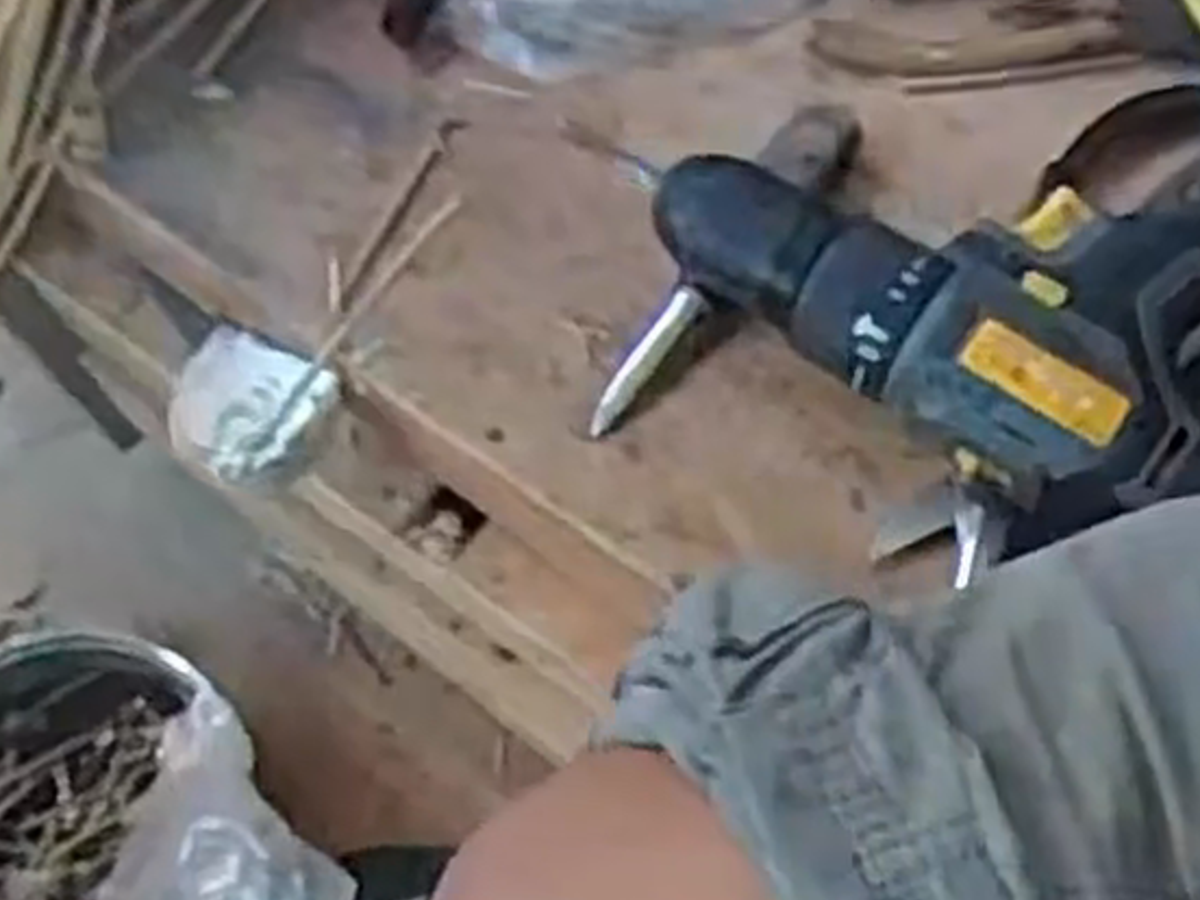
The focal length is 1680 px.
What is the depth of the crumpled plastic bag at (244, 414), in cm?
57.0
